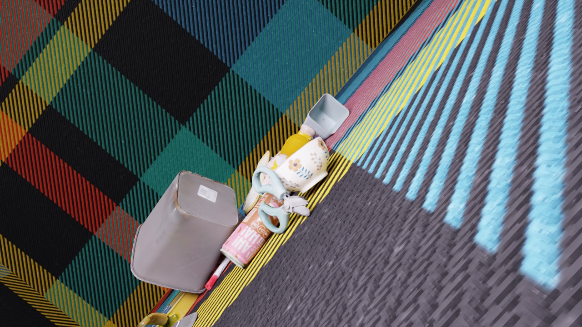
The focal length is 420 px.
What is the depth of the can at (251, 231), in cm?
77.3
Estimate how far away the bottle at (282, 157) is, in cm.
94.0
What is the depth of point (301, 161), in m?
0.683
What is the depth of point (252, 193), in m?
1.115
